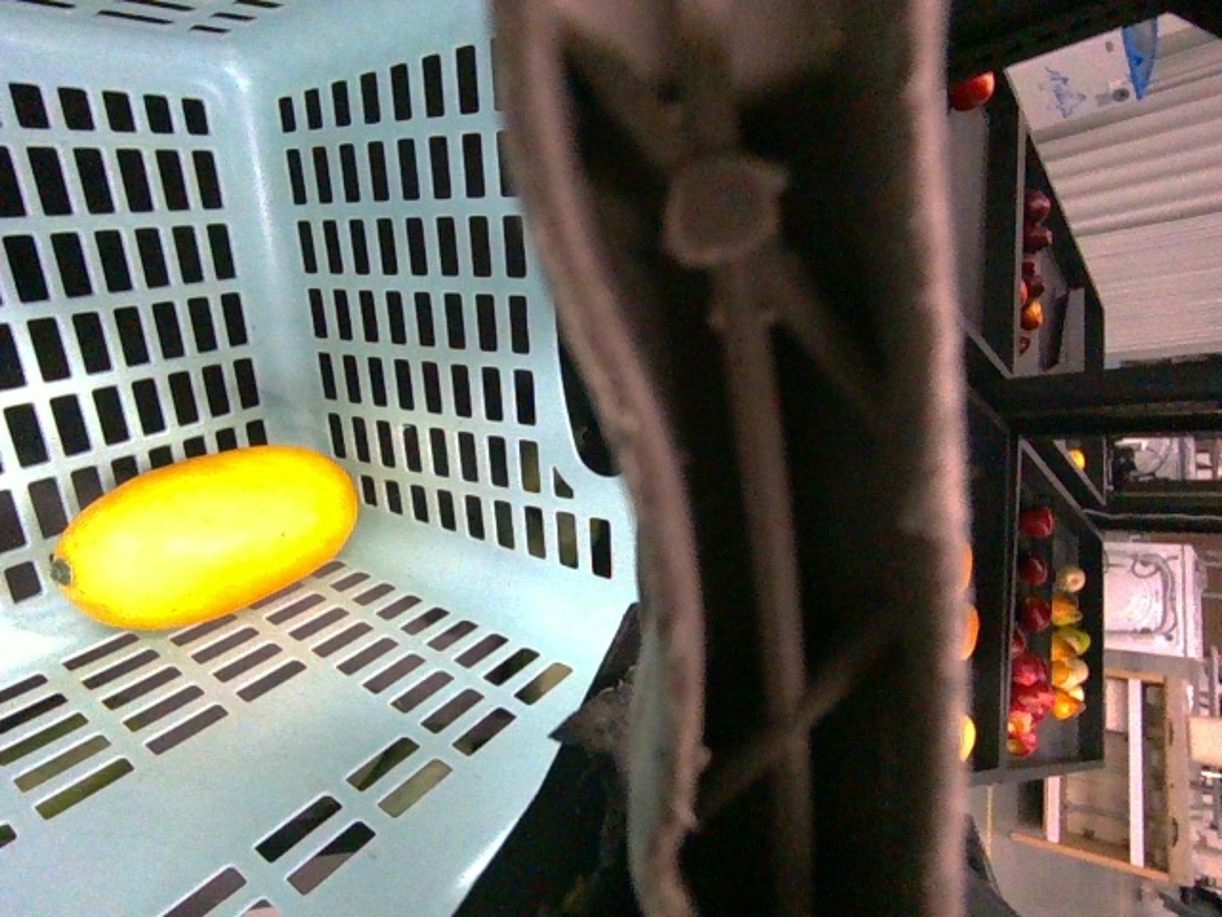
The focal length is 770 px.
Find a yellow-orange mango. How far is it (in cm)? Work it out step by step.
Pixel: (201, 537)
Endpoints: (182, 462), (232, 613)
Size in pixels = √((232 − 182)² + (613 − 462)²) = 159 px
Real size ≈ 5.9 cm
Depth = focal length × real size ÷ size in pixels = 770 × 5.9 ÷ 159 = 28.6 cm
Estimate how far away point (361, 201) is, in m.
0.291
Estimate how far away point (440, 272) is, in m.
0.286
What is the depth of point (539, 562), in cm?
30.3
